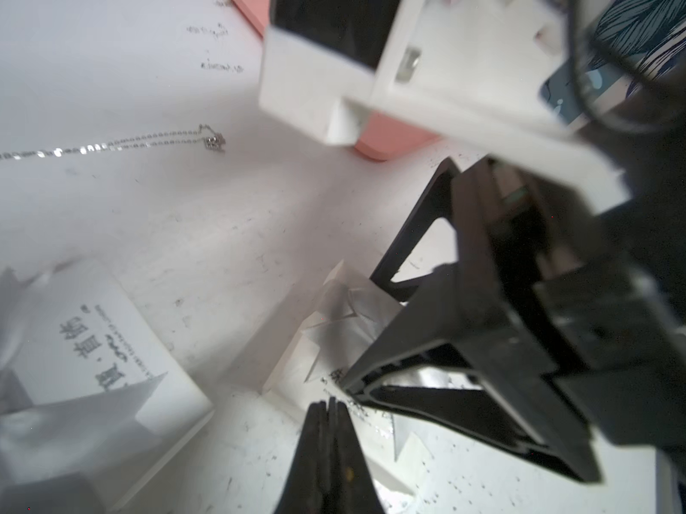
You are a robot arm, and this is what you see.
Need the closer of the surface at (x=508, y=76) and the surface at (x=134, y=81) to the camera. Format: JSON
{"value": "surface at (x=508, y=76)"}
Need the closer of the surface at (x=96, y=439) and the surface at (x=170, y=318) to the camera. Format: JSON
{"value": "surface at (x=96, y=439)"}
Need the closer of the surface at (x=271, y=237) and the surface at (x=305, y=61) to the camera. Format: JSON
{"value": "surface at (x=305, y=61)"}
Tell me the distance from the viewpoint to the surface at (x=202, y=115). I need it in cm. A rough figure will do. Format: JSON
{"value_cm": 22}
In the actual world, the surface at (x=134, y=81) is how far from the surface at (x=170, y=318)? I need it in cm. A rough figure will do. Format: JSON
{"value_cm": 18}
